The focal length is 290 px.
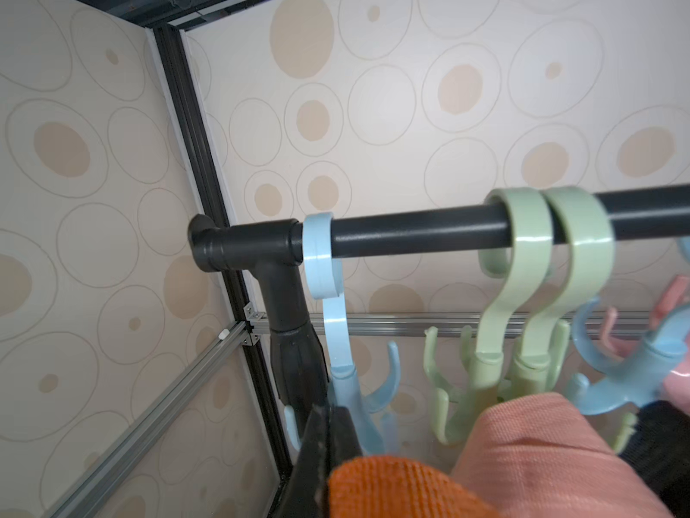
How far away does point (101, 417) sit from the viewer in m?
0.35

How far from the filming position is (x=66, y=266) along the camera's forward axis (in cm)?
31.5

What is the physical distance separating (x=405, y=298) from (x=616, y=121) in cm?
37.2

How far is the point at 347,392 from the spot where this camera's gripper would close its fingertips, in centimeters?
7.4

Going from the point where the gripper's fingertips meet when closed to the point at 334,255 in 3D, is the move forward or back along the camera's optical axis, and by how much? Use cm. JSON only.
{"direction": "forward", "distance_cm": 4.0}

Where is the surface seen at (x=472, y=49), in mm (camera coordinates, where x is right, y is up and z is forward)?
(169, 262, 398)

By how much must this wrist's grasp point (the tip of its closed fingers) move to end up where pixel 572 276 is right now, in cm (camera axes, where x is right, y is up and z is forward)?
(9.0, 4.4, 1.9)

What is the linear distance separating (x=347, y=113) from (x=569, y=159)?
1.053 ft

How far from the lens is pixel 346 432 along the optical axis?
7.9cm

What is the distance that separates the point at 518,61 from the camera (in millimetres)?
393

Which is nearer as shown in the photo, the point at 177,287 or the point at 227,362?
the point at 177,287

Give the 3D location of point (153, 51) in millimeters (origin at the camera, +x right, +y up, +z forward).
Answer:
(-308, 312, 444)

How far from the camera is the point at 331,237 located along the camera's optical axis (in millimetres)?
132

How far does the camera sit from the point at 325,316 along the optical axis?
0.16 m

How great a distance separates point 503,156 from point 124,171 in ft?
1.78

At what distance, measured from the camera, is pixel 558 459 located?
121mm

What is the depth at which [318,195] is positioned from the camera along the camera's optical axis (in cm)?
51.4

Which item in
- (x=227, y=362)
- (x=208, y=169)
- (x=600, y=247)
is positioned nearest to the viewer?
(x=600, y=247)

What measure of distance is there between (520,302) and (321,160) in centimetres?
41.6

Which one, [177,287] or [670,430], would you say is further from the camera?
[177,287]

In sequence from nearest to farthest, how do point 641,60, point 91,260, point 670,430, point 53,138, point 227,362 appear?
1. point 670,430
2. point 53,138
3. point 91,260
4. point 641,60
5. point 227,362

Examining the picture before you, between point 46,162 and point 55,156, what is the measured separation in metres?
0.01

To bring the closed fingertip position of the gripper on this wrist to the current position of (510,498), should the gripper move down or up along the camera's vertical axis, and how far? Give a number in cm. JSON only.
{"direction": "down", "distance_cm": 3.8}

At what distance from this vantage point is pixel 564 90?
396 mm

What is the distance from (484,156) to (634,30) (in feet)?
0.63

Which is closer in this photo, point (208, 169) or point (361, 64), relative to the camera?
point (361, 64)

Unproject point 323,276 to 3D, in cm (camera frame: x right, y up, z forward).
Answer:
(-1.0, -0.8, 13.2)
